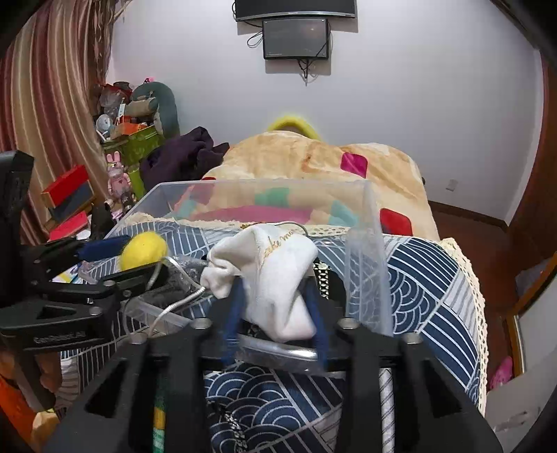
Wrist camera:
Operator: Find the real distance, not the image one, between the white drawstring pouch near (278, 275) and the point at (224, 112). Give it in mm. Reply in plain English.
Robot: My estimate is 1571 mm.
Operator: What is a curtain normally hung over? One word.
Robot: Window
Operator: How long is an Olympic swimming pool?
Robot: 50 metres
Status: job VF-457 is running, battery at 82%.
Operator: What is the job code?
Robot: VF-457
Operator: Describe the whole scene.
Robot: A clear plastic bin holding a white cloth item and some dark things sits on a bed with a blue and white patterned cover. Black gripper parts show at the left and bottom edges. Behind the bed are a plain light wall, a curtain on the left and a cluttered pile of belongings.
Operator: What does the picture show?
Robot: It shows a clear plastic bin with a white cloth item inside, on a patterned bed in a room, with black grippers in front.
